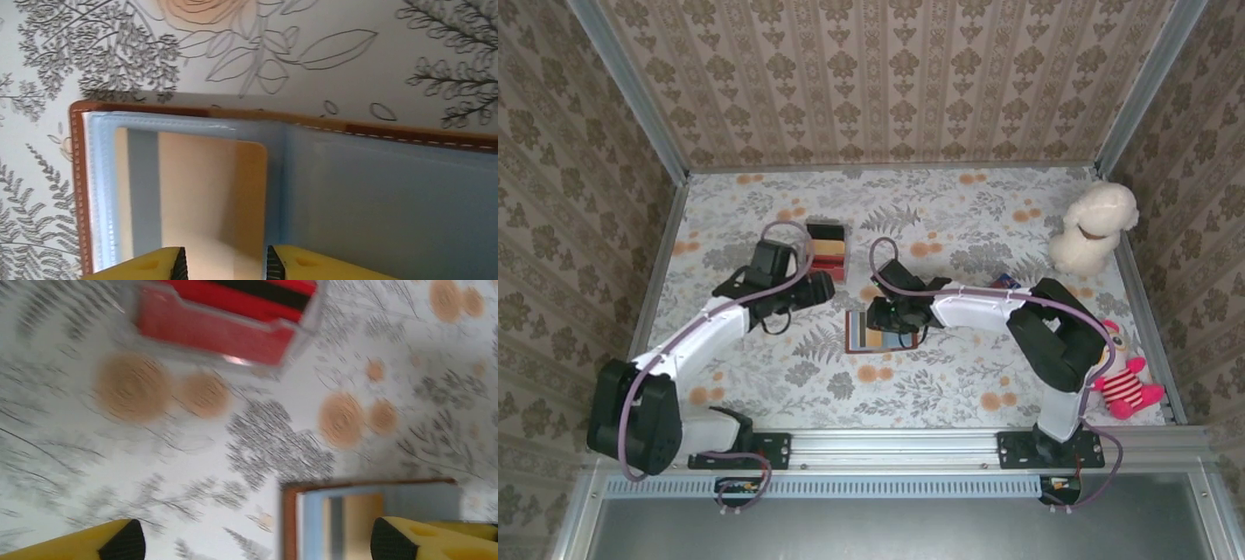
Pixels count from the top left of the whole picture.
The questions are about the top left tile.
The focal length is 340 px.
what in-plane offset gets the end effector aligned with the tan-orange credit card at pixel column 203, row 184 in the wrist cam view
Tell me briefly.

Jog 0.007 m left and 0.014 m up.

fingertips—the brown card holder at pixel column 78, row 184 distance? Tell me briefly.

About 0.073 m straight-line.

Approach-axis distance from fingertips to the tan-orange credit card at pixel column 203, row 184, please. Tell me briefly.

Something like 0.016 m.

